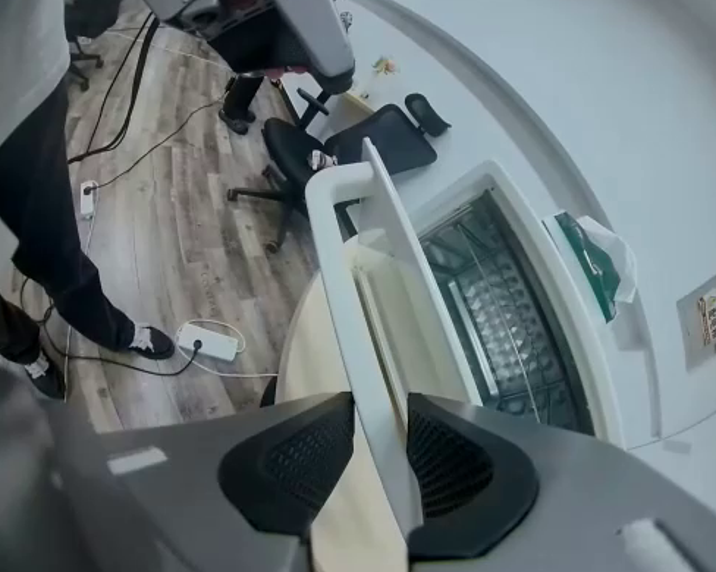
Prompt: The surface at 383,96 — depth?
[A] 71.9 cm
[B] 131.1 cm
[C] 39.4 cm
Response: [B] 131.1 cm

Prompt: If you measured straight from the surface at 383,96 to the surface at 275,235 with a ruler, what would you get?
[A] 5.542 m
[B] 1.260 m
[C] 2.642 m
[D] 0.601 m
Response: [B] 1.260 m

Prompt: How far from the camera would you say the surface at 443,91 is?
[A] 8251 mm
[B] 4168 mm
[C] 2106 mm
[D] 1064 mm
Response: [D] 1064 mm

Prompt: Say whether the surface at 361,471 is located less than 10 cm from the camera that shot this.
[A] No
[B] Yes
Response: [A] No

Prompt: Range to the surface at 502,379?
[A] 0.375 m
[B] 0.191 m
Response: [A] 0.375 m

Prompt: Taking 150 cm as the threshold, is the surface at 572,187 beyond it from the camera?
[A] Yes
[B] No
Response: [B] No

